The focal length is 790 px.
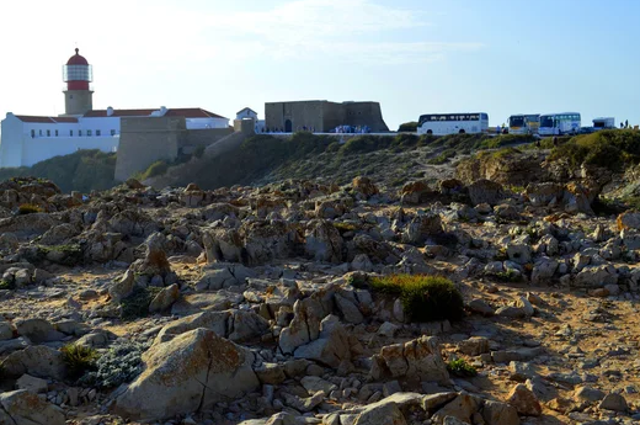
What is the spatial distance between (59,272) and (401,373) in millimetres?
7264

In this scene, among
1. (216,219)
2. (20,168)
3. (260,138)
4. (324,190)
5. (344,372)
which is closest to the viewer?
(344,372)

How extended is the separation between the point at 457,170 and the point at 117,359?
891 inches

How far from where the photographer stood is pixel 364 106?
60.8 meters

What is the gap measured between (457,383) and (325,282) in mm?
3568

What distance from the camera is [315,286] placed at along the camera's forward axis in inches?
407

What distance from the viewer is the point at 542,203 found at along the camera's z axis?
17.5m

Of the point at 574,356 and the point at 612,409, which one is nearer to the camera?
the point at 612,409

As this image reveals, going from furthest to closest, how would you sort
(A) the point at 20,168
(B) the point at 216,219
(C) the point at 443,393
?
(A) the point at 20,168, (B) the point at 216,219, (C) the point at 443,393

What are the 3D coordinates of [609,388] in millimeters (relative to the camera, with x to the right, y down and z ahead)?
(2718, 1651, 7411)

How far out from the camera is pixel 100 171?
202 feet

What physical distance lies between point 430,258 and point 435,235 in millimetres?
1183

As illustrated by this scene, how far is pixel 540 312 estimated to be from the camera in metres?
10.0

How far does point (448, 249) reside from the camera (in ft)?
44.0

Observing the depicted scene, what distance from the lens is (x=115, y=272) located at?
12476mm

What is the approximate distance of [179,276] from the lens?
440 inches

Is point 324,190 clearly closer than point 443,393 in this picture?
No

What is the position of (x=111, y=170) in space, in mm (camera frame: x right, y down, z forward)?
(-16357, -3281, 61600)

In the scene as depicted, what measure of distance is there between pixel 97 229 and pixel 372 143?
110 ft

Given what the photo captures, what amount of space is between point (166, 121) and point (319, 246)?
45880mm

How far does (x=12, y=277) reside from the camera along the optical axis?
11.7 meters

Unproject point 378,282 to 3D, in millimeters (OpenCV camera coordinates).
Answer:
(746, 895, 10056)
